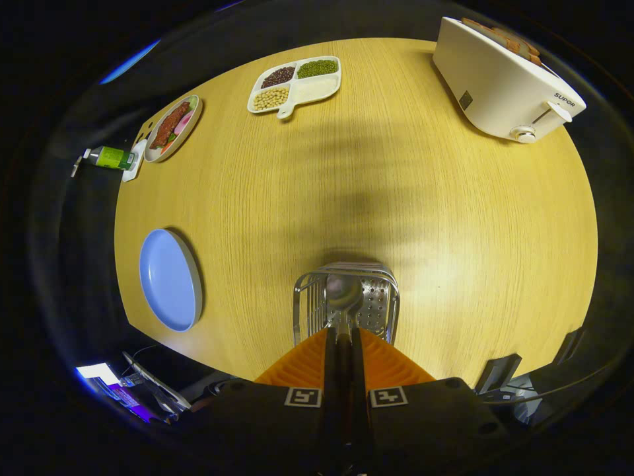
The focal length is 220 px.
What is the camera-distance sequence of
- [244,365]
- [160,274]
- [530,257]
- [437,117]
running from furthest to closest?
[160,274]
[244,365]
[437,117]
[530,257]

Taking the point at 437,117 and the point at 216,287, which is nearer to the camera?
the point at 437,117

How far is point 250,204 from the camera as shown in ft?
0.963

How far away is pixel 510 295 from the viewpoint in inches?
6.82

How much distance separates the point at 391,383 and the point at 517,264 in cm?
23.3

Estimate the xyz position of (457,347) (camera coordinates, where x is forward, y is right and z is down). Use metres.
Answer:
(0.193, 0.169, 0.156)

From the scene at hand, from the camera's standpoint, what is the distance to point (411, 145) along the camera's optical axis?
22.4 cm

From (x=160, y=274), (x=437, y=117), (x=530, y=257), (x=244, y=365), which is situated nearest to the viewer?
(x=530, y=257)

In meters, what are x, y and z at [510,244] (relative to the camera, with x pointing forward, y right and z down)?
(0.178, 0.222, 0.005)

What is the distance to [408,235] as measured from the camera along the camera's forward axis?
0.732 feet

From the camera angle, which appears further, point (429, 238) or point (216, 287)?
point (216, 287)

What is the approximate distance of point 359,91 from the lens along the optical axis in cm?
24.6

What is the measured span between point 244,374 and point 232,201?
1.108 ft

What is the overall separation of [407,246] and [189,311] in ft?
1.248

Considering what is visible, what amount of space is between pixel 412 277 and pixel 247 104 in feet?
1.402

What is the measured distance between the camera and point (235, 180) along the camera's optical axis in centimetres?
30.7

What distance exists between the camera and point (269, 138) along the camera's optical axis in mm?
292

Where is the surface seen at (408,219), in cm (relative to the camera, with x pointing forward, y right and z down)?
(22.4, 10.0, -2.4)

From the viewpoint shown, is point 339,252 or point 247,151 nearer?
point 339,252

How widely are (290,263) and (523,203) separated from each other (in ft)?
1.020

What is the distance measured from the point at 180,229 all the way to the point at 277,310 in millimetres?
249

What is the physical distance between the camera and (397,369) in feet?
0.259

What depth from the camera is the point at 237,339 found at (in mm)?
300
